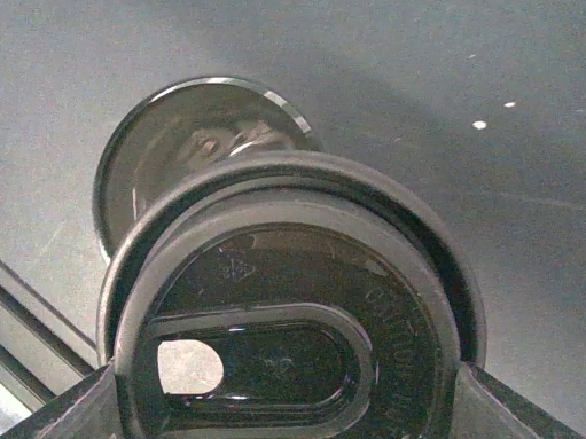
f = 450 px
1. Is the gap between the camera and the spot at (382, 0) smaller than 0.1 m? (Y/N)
N
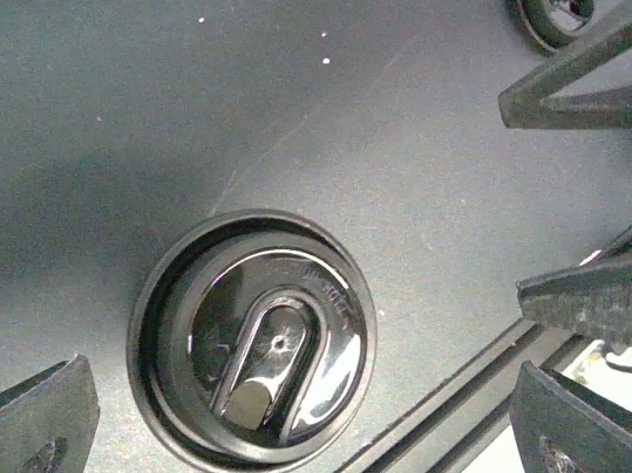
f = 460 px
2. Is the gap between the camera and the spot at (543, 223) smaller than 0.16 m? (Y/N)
N
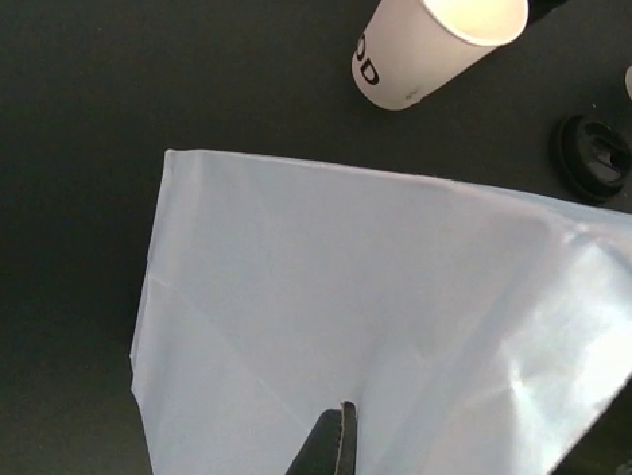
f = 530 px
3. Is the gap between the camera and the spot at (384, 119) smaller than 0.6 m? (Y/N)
Y
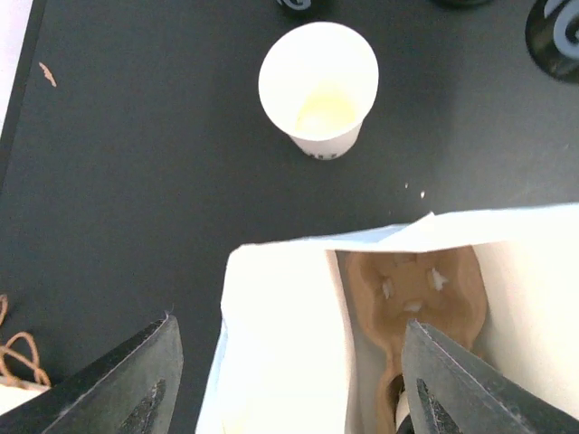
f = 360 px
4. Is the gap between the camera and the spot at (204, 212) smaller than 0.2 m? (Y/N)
N
